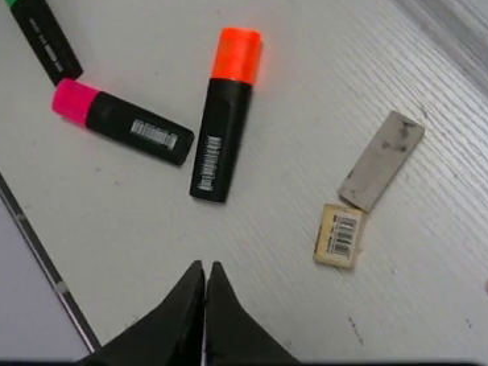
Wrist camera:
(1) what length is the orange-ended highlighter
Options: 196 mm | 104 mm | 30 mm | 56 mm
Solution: 104 mm
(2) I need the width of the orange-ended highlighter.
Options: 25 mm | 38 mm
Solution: 25 mm
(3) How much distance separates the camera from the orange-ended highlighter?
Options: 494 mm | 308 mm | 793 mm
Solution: 308 mm
